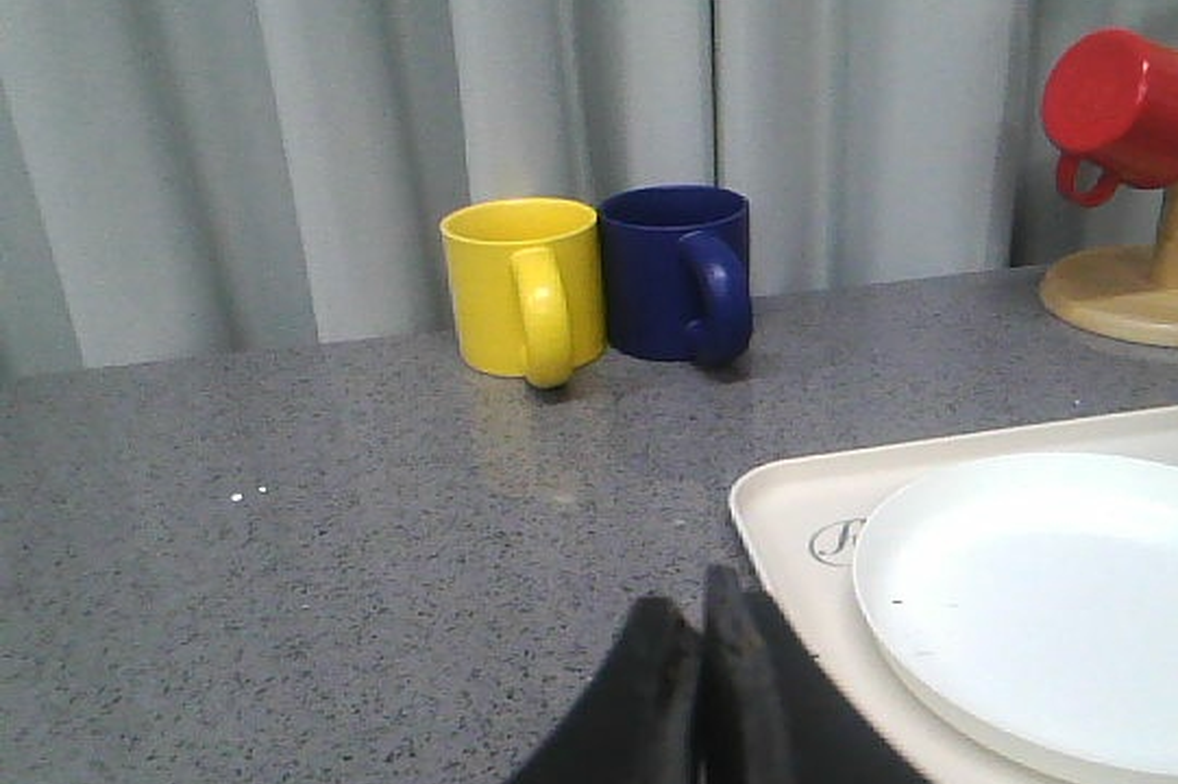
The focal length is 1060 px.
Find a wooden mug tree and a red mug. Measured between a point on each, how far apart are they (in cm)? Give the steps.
Wooden mug tree: pixel (1168, 295), depth ≈ 64.4 cm
Red mug: pixel (1135, 105), depth ≈ 53.9 cm
Offset across the image ≈ 10.4 cm
Depth offset = 64.4 - 53.9 = 10.5 cm
Straight-line distance = √(offset across the image² + depth offset²) = √(10.4² + 10.5²) = 14.8 cm
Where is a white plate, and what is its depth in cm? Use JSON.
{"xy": [1139, 628], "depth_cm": 38.6}
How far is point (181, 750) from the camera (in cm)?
35.8
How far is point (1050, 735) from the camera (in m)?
0.343
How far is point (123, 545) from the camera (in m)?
0.472
